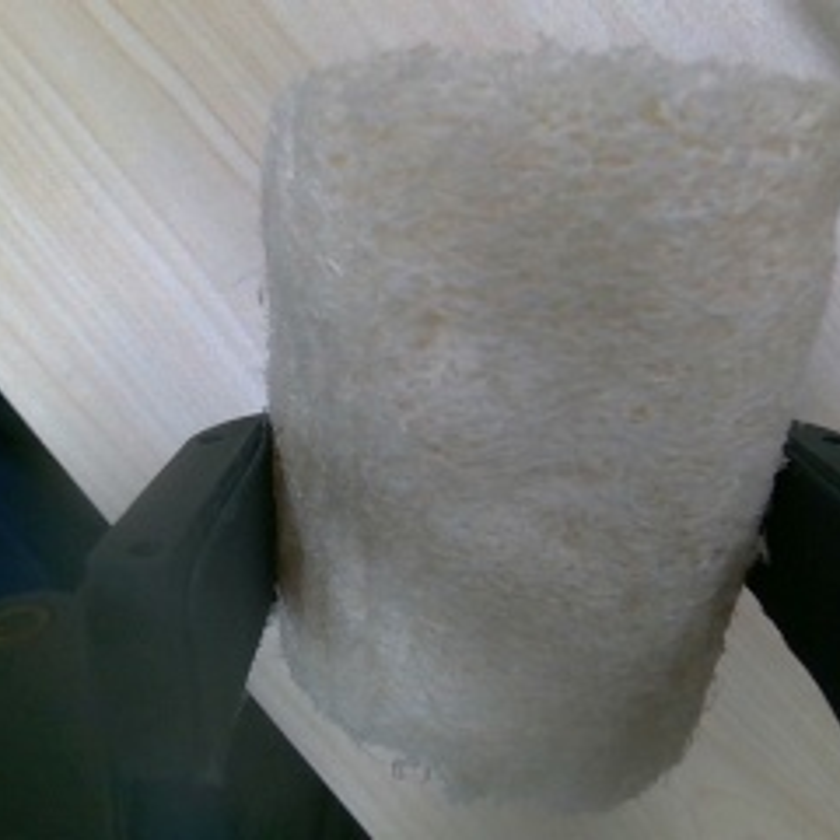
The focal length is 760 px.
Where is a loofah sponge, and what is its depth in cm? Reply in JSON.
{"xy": [544, 421], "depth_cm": 6.9}
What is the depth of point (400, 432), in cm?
7.2
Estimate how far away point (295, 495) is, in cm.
8.5
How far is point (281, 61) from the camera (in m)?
0.145
